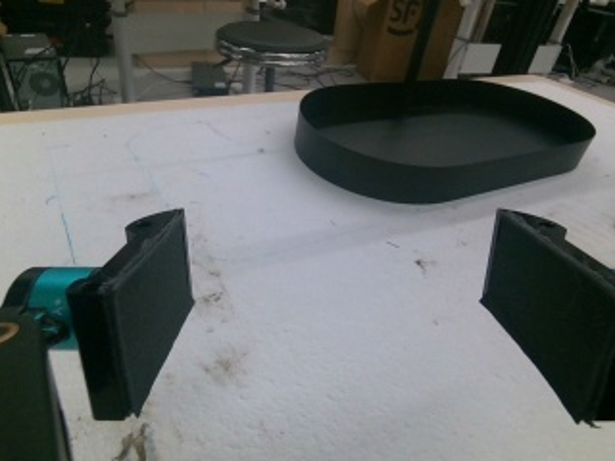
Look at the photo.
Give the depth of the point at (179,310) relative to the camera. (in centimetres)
About 10 centimetres
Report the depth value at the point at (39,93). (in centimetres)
About 142 centimetres
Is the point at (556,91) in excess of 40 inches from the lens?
No
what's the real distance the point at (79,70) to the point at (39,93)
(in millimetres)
About 740 millimetres
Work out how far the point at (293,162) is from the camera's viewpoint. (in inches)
About 13 inches
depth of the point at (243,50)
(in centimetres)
About 113 centimetres
